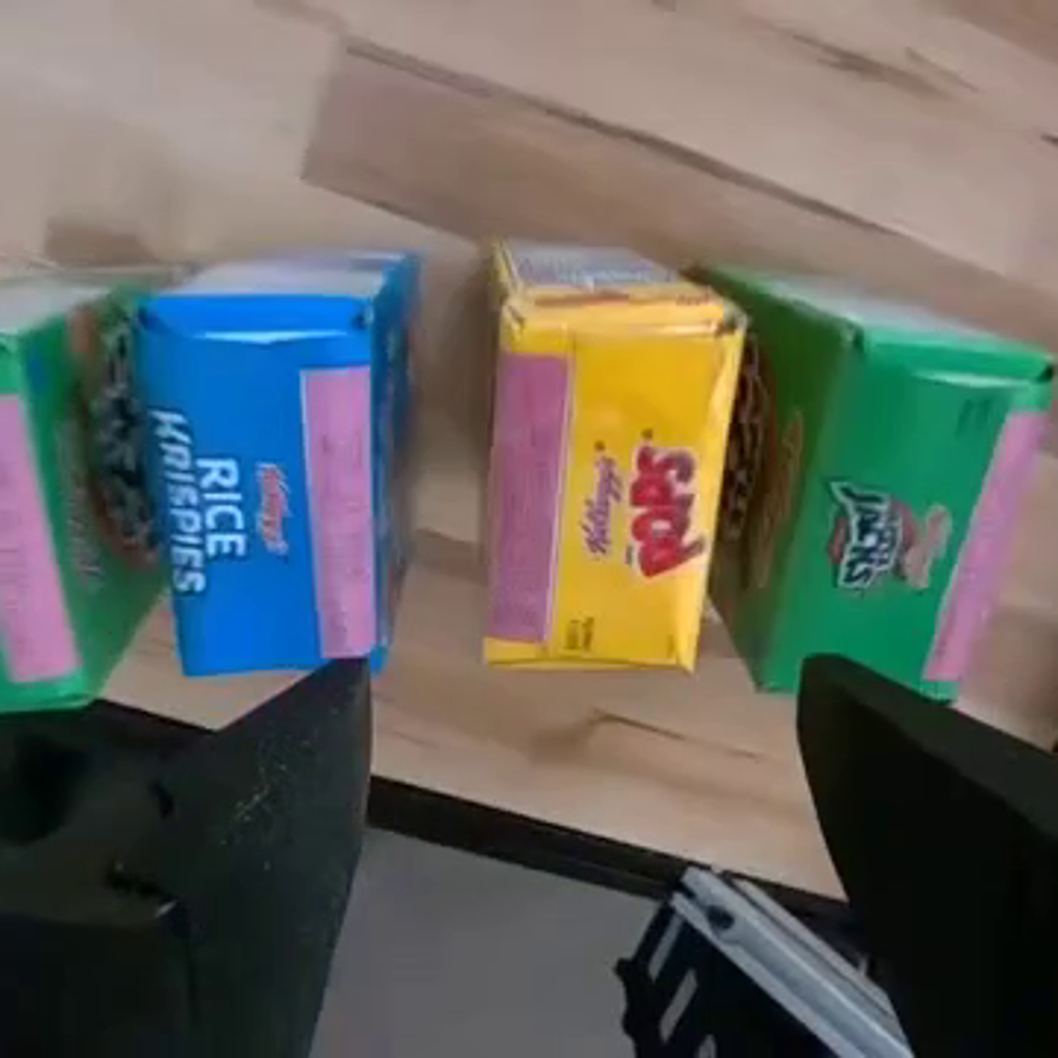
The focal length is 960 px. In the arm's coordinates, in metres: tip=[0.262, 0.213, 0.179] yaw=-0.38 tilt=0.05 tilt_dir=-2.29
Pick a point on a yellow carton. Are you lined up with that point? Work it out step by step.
Yellow carton: pixel (621, 339)
Where the gripper would land: (573, 488)
Gap right in the picture ≈ 0.007 m
Gap up in the picture ≈ 0.025 m
Picture right, in the arm's axes = (cos(yaw), sin(yaw)) = (cos(-0.38), sin(-0.38)) = (0.929, -0.371)
Picture up, in the arm's axes = (-sin(yaw), cos(yaw)) = (0.371, 0.929)
Move = gap right * picture right + gap up * picture up = 0.007 * (0.929, -0.371) + 0.025 * (0.371, 0.929) = (0.016, 0.021) m
New position = tip + move = (0.262, 0.213) + (0.016, 0.021) = (0.278, 0.234) m
Length of the move = sqrt(0.016^2 + 0.021^2) = 0.026 m
Lined up (within 0.02 m)? 0.026 >= 0.02, so no
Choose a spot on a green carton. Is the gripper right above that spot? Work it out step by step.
Green carton: pixel (889, 398)
Where the gripper would land: (573, 488)
Gap right in the picture ≈ 0.054 m
Gap up in the picture ≈ 0.016 m
Picture right, in the arm's axes = (cos(yaw), sin(yaw)) = (cos(-0.38), sin(-0.38)) = (0.929, -0.371)
Picture up, in the arm's axes = (-sin(yaw), cos(yaw)) = (0.371, 0.929)
Move = gap right * picture right + gap up * picture up = 0.054 * (0.929, -0.371) + 0.016 * (0.371, 0.929) = (0.056, -0.005) m
New position = tip + move = (0.262, 0.213) + (0.056, -0.005) = (0.318, 0.208) m
Length of the move = sqrt(0.056^2 + (-0.005)^2) = 0.056 m
Lined up (within 0.02 m)? 0.056 >= 0.02, so no
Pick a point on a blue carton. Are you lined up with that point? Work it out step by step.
Blue carton: pixel (274, 336)
Where the gripper would land: (573, 488)
Gap right in the picture ≈ -0.052 m
Gap up in the picture ≈ 0.027 m
Picture right, in the arm's axes = (cos(yaw), sin(yaw)) = (cos(-0.38), sin(-0.38)) = (0.929, -0.371)
Picture up, in the arm's axes = (-sin(yaw), cos(yaw)) = (0.371, 0.929)
Move = gap right * picture right + gap up * picture up = -0.052 * (0.929, -0.371) + 0.027 * (0.371, 0.929) = (-0.038, 0.044) m
New position = tip + move = (0.262, 0.213) + (-0.038, 0.044) = (0.224, 0.257) m
Length of the move = sqrt((-0.038)^2 + 0.044^2) = 0.058 m
Lined up (within 0.02 m)? 0.058 >= 0.02, so no
